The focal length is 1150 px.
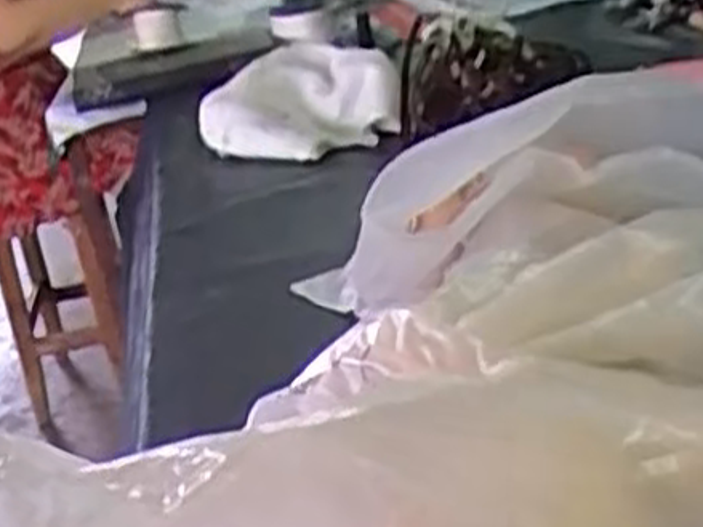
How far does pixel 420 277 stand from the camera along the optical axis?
2.039 ft

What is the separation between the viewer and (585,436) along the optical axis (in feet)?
1.21

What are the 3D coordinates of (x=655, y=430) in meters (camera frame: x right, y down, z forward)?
(0.099, 0.054, 0.378)

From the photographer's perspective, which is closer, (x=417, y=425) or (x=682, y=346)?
(x=417, y=425)

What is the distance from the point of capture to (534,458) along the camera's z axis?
0.35m

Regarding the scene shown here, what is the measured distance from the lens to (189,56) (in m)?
1.45

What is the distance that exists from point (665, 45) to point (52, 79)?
1164mm

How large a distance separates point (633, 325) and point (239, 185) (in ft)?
2.28

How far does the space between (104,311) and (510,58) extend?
123.5 centimetres

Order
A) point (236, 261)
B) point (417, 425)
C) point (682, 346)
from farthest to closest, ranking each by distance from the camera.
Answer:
point (236, 261), point (682, 346), point (417, 425)

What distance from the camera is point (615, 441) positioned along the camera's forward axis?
372 millimetres

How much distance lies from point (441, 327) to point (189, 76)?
0.92 metres

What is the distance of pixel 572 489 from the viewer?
0.35 m

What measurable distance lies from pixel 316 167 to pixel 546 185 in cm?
52.7

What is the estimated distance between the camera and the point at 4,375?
2.56 m

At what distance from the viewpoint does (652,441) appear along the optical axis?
0.37 metres

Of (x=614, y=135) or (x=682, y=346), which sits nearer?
(x=682, y=346)

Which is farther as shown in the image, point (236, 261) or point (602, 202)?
point (236, 261)

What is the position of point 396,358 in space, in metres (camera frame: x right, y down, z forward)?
(0.019, 0.041, 0.500)

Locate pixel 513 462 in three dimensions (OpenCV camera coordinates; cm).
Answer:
(4.8, 6.0, 34.6)

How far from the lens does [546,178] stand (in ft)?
2.07

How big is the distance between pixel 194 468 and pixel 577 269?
24.5 cm

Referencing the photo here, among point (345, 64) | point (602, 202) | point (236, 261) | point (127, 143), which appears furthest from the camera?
point (127, 143)
